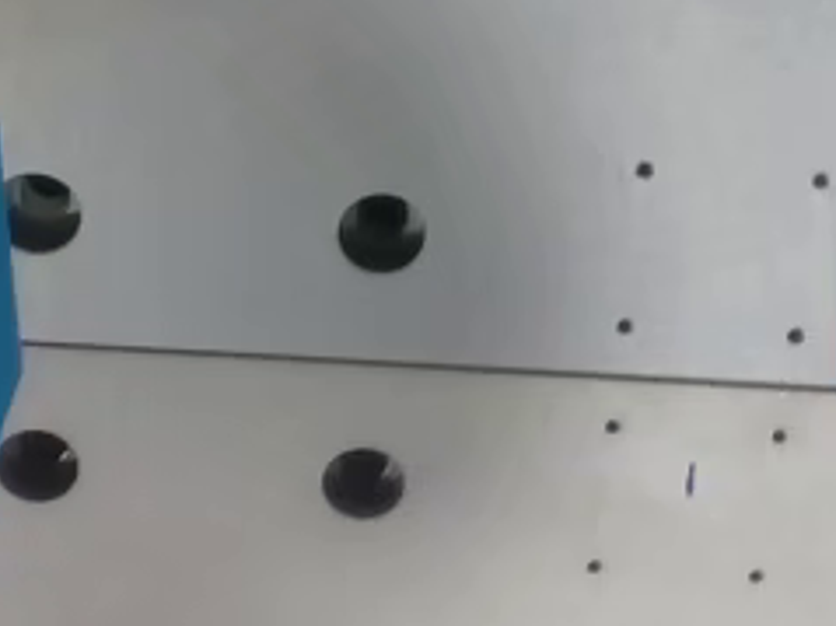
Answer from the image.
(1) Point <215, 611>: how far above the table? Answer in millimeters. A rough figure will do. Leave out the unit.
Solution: 0
